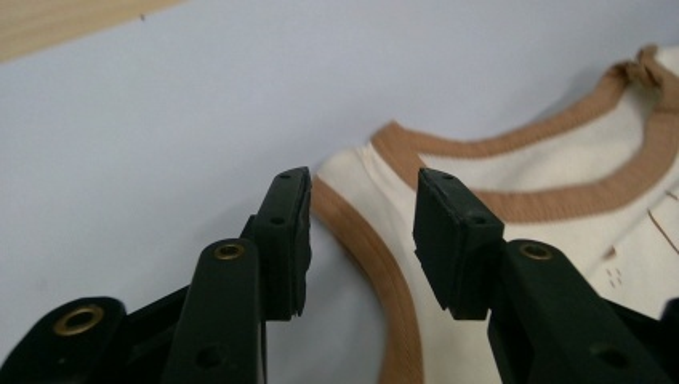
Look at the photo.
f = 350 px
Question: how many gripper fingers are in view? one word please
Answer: two

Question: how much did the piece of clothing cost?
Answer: i can't tell the price from the photo.

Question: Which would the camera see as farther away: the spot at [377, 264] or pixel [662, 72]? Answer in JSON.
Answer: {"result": "pixel [662, 72]"}

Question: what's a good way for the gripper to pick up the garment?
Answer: pinch the fabric gently near the shoulder

